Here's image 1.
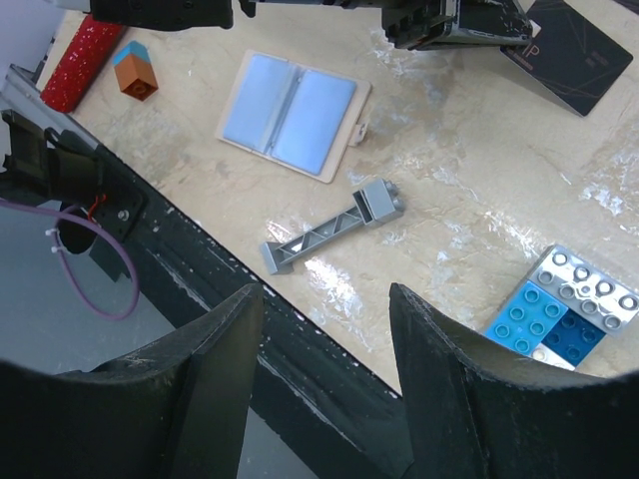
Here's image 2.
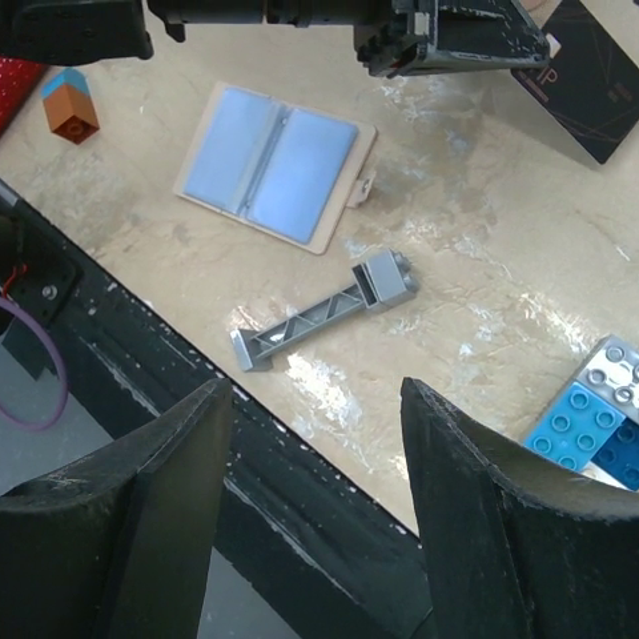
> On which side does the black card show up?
right
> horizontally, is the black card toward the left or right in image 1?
right
